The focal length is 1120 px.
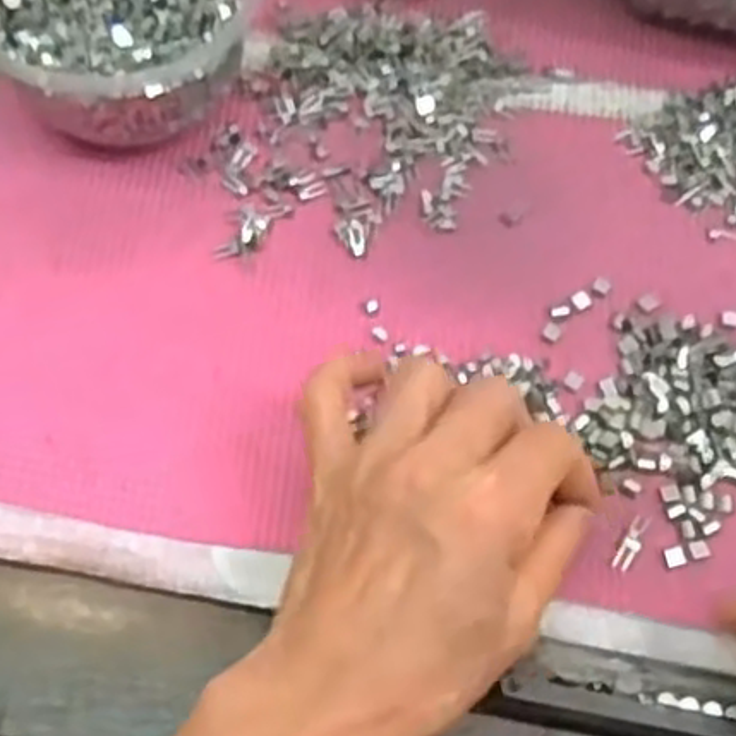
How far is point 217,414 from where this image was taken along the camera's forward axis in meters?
0.402

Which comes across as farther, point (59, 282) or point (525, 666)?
point (59, 282)

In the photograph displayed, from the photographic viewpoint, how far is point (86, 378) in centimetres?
40.8

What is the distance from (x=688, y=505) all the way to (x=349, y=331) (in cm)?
13.7

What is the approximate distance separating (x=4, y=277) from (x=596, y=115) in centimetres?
24.1

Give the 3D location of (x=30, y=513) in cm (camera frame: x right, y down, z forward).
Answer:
(-11.6, 5.0, 38.0)

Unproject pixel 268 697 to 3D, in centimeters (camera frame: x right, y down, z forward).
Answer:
(-2.7, 8.9, 29.4)

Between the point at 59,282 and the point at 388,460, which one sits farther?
the point at 59,282

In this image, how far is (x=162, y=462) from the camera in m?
0.392

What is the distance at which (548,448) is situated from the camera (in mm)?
332

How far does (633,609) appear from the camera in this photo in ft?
1.223

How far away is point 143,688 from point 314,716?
0.321 ft

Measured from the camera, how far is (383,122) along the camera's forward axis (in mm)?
462

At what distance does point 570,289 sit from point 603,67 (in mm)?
109

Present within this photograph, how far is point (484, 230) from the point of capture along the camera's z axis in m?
0.441

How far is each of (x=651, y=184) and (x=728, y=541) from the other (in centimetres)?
14.8

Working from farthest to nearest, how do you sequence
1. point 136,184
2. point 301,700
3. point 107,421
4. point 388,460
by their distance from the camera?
point 136,184
point 107,421
point 388,460
point 301,700

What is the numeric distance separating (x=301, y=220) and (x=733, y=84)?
0.186 metres

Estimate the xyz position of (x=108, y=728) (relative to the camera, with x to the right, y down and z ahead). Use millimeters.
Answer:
(-86, 120, 360)

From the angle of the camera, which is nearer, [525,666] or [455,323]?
[525,666]

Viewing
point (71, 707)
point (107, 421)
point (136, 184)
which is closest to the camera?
point (71, 707)

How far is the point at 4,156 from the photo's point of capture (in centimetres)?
44.4

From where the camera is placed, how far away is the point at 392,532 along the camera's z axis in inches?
12.05
